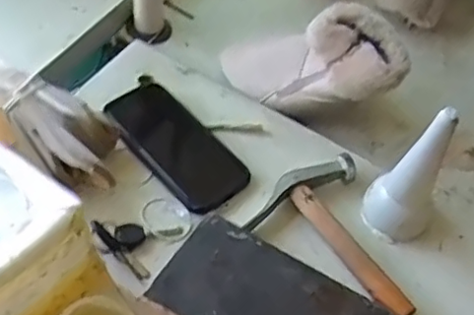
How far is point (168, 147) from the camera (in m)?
0.675
